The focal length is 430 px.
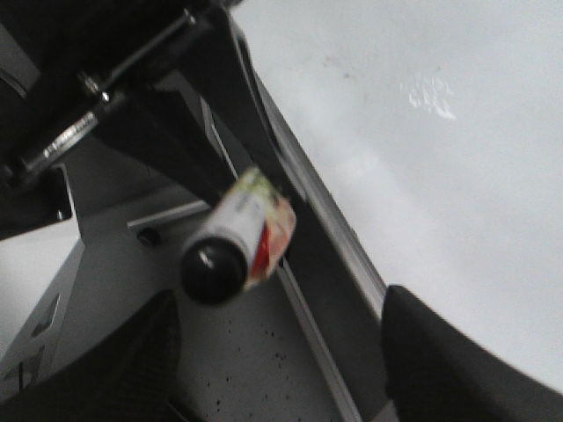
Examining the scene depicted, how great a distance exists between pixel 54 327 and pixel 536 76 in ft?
1.737

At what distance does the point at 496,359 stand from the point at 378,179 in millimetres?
273

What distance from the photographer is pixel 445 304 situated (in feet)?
0.971

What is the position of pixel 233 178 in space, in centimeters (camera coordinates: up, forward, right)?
(0.9, 16.6, -2.0)

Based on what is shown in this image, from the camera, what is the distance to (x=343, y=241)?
353 mm

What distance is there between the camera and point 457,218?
298 millimetres

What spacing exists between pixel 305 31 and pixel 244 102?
1.007 feet

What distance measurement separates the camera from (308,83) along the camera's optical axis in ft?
1.363

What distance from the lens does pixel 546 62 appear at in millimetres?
272

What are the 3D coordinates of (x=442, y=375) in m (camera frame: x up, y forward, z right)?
(-0.031, 0.077, 0.028)

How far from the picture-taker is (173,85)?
18.8 centimetres

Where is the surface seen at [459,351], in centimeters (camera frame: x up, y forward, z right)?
(-2.8, 8.0, 3.2)

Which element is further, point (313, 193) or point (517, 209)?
point (313, 193)

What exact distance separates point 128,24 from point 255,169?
65 mm

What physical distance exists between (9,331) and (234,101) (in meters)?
0.390

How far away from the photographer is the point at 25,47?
0.477ft

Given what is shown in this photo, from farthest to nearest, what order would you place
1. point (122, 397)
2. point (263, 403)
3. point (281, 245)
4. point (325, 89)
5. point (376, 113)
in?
point (263, 403), point (325, 89), point (376, 113), point (281, 245), point (122, 397)

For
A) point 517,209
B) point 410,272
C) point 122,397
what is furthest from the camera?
point 410,272

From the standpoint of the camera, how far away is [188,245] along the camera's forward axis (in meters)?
0.104

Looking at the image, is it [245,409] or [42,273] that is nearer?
[42,273]

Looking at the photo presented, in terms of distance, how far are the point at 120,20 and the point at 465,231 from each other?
0.248 metres

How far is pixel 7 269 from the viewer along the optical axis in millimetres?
427
